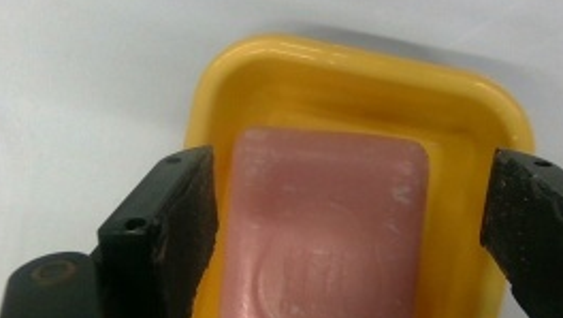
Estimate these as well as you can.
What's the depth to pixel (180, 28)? ~16.3 cm
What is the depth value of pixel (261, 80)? ~13.1 cm
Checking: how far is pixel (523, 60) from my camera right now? ~15.1 cm
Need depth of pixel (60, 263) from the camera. ~7.2 cm
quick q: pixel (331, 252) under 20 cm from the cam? yes
